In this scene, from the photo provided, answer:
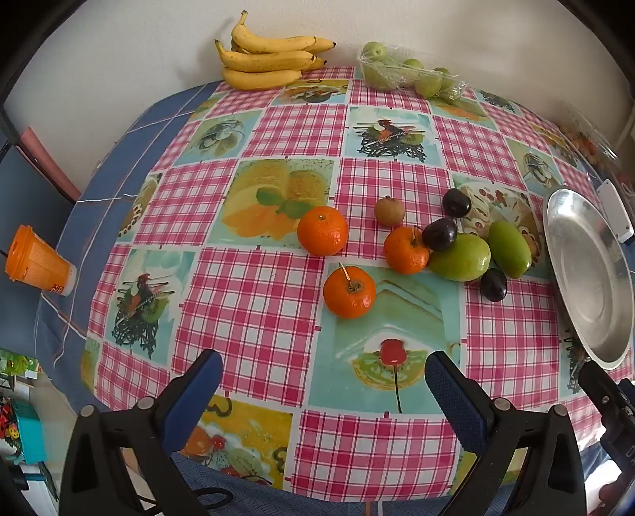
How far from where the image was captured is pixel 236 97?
0.342 meters

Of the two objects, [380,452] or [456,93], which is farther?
[456,93]

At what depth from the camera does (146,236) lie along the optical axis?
0.785ft

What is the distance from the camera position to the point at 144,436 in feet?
0.149

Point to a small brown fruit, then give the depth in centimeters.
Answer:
[389, 211], 19.4 centimeters

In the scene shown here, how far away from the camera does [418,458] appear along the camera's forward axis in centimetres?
13.6

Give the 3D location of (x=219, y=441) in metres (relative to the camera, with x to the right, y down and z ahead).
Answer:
(-0.083, 0.132, 0.153)

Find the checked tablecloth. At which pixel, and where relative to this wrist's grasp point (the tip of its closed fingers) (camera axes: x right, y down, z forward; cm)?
(254, 302), offset (-5.5, -1.6, 6.6)

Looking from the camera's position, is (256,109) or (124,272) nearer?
(124,272)

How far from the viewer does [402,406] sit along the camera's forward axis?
0.155 metres

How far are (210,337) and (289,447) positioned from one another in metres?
0.110

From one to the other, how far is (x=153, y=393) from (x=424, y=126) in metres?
0.444

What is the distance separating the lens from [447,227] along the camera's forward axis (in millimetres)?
153

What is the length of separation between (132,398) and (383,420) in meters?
0.238

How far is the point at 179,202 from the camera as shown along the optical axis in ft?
0.827

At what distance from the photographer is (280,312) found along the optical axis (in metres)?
0.191

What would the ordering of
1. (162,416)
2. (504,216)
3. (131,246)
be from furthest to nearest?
(131,246), (504,216), (162,416)

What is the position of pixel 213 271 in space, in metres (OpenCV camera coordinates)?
(-0.100, -0.008, 0.211)

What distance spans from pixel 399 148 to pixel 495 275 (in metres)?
0.182
